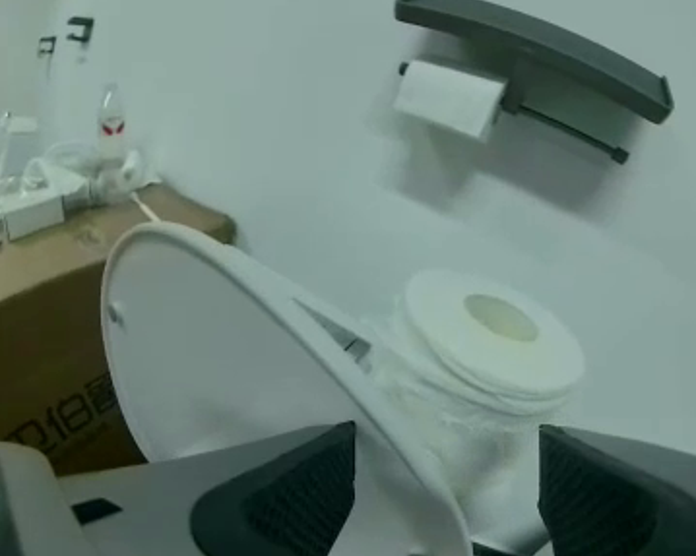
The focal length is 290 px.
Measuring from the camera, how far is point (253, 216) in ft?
1.833

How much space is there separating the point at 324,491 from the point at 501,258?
339 mm

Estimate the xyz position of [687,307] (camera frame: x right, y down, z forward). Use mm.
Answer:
(414, 34, 204)

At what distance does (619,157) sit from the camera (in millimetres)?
206

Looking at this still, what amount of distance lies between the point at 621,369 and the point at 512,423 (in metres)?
0.356

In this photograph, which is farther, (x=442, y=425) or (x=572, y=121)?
(x=572, y=121)

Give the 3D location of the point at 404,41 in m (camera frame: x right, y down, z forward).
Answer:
(0.052, -0.307, 0.319)

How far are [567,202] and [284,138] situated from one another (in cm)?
43.0

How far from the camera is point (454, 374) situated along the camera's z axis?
4.11 inches

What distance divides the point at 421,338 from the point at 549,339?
0.235ft

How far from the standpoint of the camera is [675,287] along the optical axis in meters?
0.211

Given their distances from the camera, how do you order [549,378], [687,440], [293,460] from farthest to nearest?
1. [687,440]
2. [549,378]
3. [293,460]

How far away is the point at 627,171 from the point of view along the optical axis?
0.719 feet

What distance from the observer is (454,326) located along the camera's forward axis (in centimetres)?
12.1

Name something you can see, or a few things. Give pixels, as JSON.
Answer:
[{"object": "lid", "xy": [208, 363]}]

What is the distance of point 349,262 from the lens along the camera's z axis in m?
0.470

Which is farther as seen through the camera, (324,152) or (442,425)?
(324,152)

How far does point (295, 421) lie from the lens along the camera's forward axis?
11.7 centimetres
